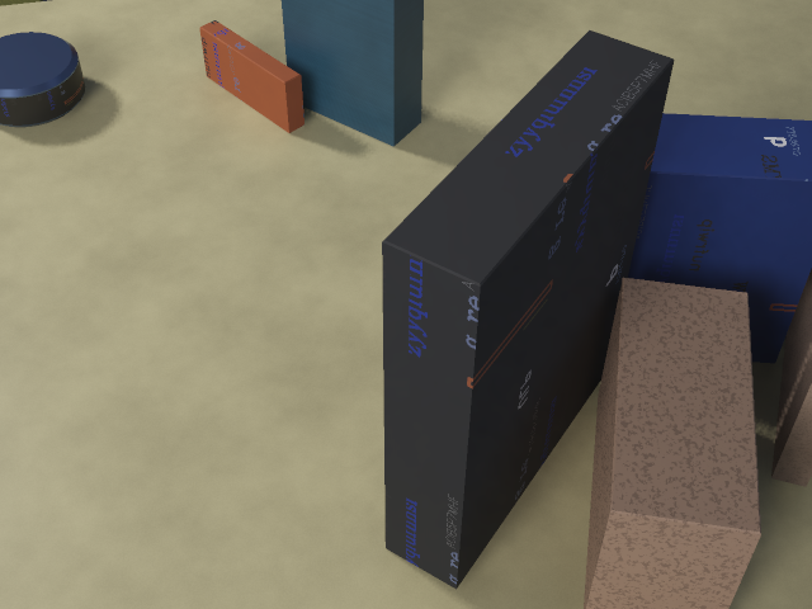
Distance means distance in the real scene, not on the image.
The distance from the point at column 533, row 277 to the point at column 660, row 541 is 13.9 cm.
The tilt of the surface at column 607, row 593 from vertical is 0°.
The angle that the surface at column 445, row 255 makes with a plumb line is 90°.
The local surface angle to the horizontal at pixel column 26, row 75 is 0°.
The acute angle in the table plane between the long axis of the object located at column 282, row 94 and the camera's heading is 45°.
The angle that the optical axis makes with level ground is 46°.
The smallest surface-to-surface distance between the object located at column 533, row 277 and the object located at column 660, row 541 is 0.4 cm.
